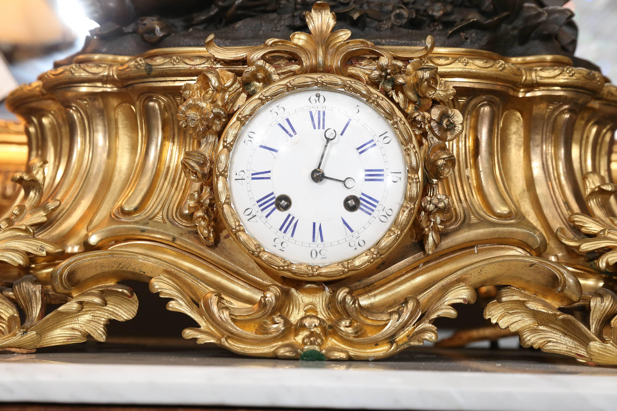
Kindly provide the distance between the gilt rose flower at <424, 85> and the fluted gilt scrollwork at <310, 322>.
=> 0.142 m
Tell me the distance from the viewpoint to the white enamel clock dial at <315, 183>.
=> 0.488 m
Estimate how far from the lens the gilt rose flower at <424, 85> is.
=> 0.495 m
Could you tell me how far apart the clock hour hand at <323, 176> and the white enamel clock dial at <315, 183> really are?
=> 0.006 m
Find the distance between the clock minute hand at <326, 145> and the camera.
=> 0.490 m
Quick one: depth of the clock hour hand at <323, 176>?
=> 0.486 m
How far away from the viewer does the fluted gilt scrollwork at <310, 322> sit?
=> 0.484 m
How much distance separates the camera from the surface at <197, 247>?
=> 0.511 m
